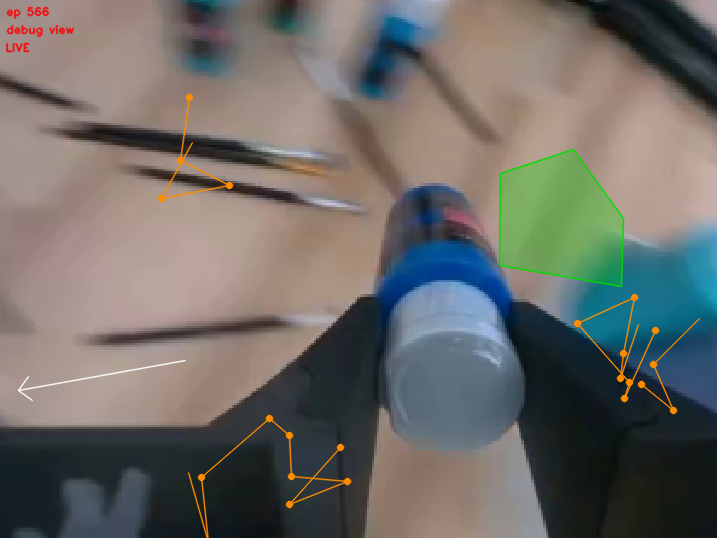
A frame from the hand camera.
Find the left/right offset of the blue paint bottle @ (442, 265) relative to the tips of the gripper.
The left/right gap between the gripper fingers and the blue paint bottle @ (442, 265) measures 0.003 m to the left.
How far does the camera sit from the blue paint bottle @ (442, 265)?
The z-distance from the camera to the blue paint bottle @ (442, 265) is 0.102 m.
